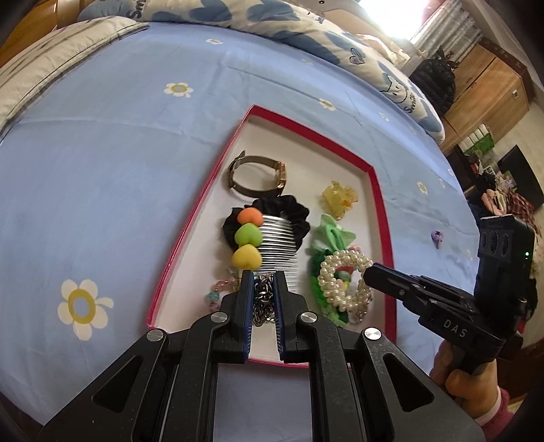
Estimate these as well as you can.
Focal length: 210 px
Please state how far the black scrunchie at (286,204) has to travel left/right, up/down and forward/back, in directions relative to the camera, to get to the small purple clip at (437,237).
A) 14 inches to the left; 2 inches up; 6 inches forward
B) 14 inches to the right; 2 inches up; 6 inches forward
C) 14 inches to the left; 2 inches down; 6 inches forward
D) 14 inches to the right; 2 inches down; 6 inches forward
D) 14 inches to the right; 2 inches down; 6 inches forward

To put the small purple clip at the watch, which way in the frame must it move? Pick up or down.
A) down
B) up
B) up

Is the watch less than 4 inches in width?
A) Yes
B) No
A) Yes

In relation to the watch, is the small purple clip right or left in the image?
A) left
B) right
B) right

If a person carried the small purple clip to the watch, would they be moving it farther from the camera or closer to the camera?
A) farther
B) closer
B) closer

